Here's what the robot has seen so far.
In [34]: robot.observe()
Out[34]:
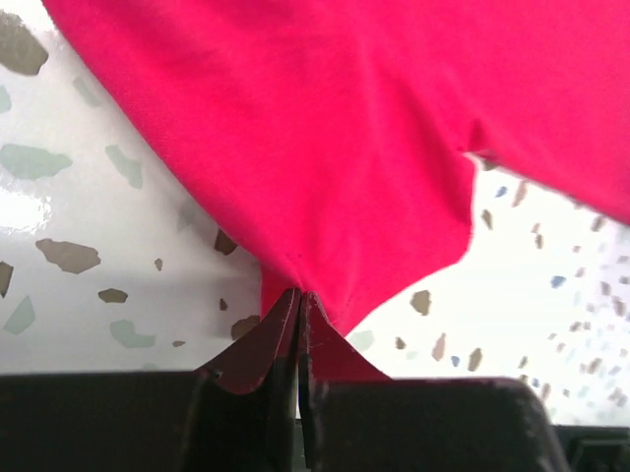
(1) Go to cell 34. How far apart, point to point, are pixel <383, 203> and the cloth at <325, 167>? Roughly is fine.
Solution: 4cm
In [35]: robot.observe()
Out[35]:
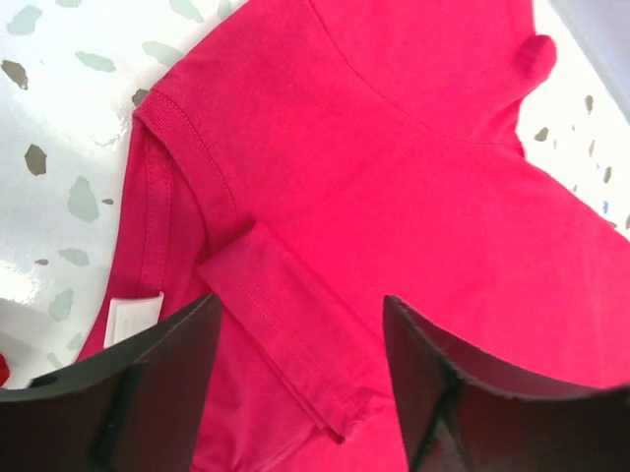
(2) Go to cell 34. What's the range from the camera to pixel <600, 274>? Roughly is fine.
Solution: 33cm
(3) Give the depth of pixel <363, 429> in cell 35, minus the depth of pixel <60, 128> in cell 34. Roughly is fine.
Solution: 15cm
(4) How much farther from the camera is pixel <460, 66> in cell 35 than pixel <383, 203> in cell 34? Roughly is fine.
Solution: 7cm
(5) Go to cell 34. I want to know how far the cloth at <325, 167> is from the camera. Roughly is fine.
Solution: 18cm
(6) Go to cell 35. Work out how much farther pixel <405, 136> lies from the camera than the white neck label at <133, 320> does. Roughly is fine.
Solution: 7cm
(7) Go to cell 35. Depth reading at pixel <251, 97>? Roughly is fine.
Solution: 21cm
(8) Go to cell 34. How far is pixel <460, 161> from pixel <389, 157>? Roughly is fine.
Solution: 4cm
